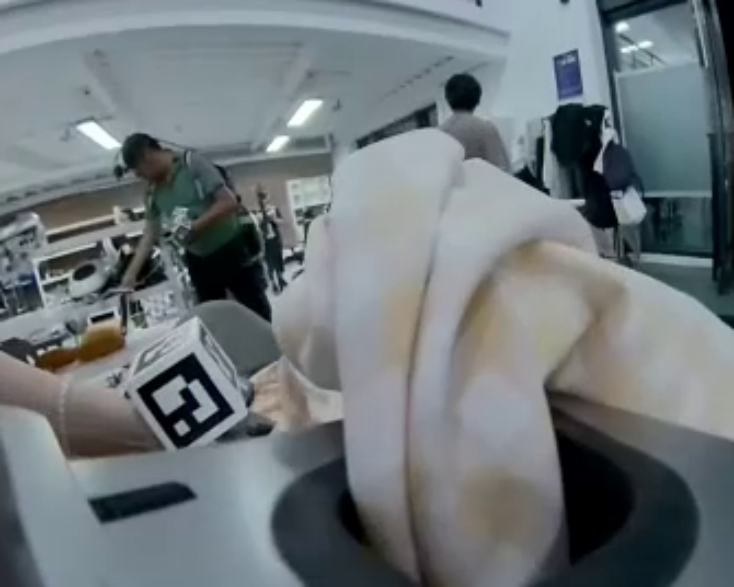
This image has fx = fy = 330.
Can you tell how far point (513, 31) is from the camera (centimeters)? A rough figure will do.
248

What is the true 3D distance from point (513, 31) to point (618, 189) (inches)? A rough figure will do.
82

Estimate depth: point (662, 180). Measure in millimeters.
2013

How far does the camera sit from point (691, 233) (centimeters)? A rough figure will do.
195

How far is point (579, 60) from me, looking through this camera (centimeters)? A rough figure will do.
201

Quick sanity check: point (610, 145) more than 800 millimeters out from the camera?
Yes.

